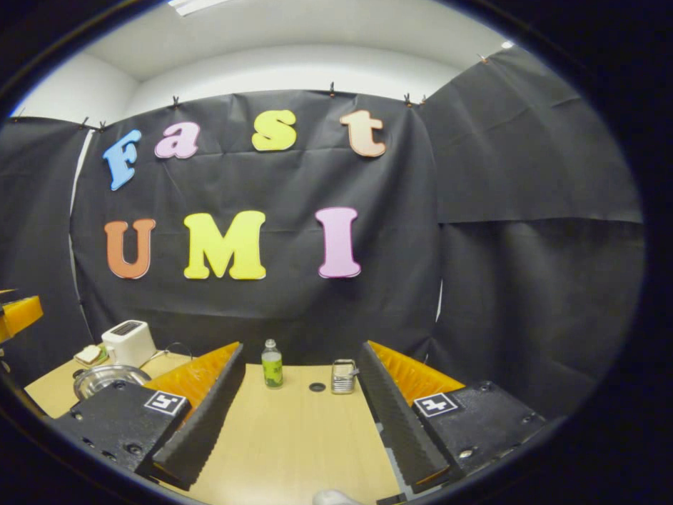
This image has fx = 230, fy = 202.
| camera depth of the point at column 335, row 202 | 91 centimeters. |
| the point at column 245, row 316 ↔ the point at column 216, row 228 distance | 43 centimeters. |
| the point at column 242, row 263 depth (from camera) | 86 centimeters. |
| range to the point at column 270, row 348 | 60 centimeters. |
